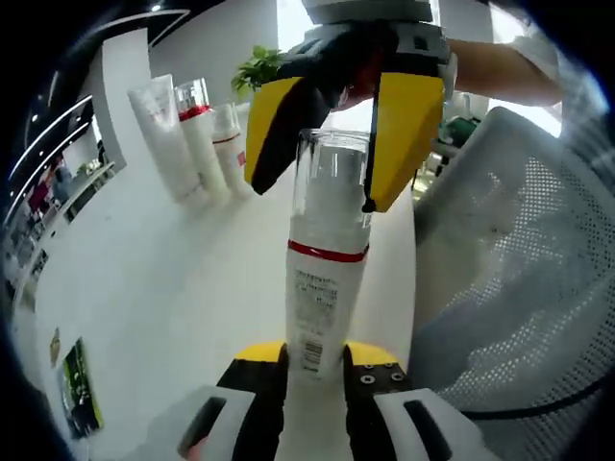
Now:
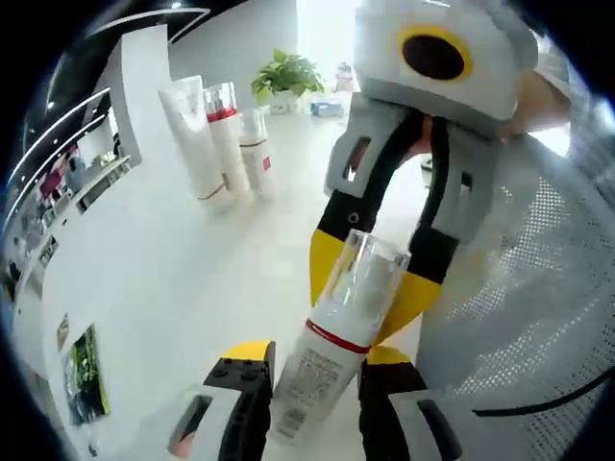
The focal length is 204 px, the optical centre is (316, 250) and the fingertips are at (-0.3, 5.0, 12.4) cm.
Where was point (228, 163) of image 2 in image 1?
[202, 161]
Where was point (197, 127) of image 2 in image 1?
[168, 126]
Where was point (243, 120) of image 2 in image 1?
[215, 116]
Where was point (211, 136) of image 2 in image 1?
[184, 135]
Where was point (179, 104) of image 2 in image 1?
[148, 103]
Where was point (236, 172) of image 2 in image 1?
[211, 170]
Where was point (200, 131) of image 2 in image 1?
[171, 130]
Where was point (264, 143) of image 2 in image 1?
[238, 138]
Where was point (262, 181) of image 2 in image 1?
[238, 177]
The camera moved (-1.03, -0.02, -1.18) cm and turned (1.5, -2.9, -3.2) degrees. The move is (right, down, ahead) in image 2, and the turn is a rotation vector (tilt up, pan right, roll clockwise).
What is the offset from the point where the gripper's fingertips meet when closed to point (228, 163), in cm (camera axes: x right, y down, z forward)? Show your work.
Same point in image 1: (202, 161)
Lens distortion: too large to triangulate
Estimated depth ≈ 22.9 cm
Right of the camera ≈ -11.5 cm
Down from the camera ≈ -11.3 cm
From the fingertips = (right, down, depth) − fingertips = (-11.5, -11.3, 22.9) − (-0.3, 5.0, 12.4) = (-11.2, -16.3, 10.5) cm
Between the fingers? no
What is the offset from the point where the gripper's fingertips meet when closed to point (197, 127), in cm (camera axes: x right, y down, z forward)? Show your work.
Same point in image 1: (168, 126)
Lens distortion: too large to triangulate
Estimated depth ≈ 16.5 cm
Right of the camera ≈ -13.2 cm
Down from the camera ≈ -13.6 cm
From the fingertips = (right, down, depth) − fingertips = (-13.2, -13.6, 16.5) − (-0.3, 5.0, 12.4) = (-12.9, -18.6, 4.1) cm
Between the fingers? no
